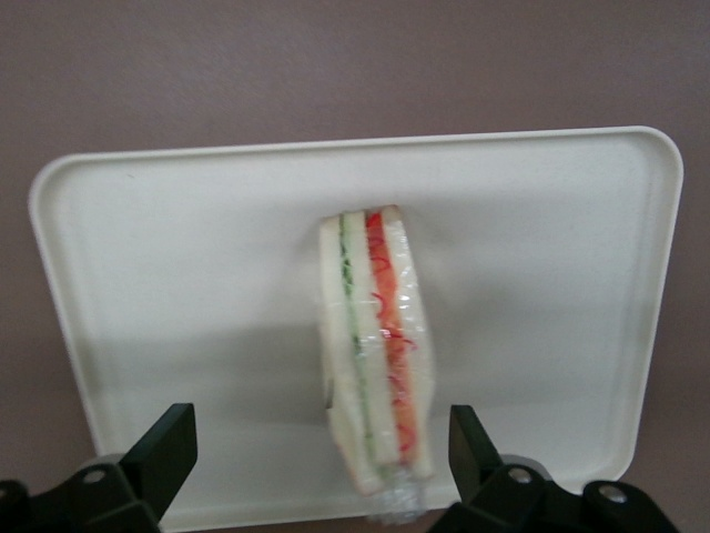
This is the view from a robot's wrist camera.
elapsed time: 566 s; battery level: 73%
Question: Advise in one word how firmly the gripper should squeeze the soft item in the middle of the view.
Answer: gently

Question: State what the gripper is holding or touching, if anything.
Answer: nothing

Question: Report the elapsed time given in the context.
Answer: The elapsed time is 566 s.

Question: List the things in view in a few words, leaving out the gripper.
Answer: wrapped sandwich, white tray, brown surface

Question: Checking: how far is the spot at pixel (265,358) from my camera right now? (Unit: centimeters) A rough figure will do.
Answer: 28 cm

Question: Which of the two, the tray at (166,289) or the sandwich at (374,353), is further from the camera?
Answer: The tray

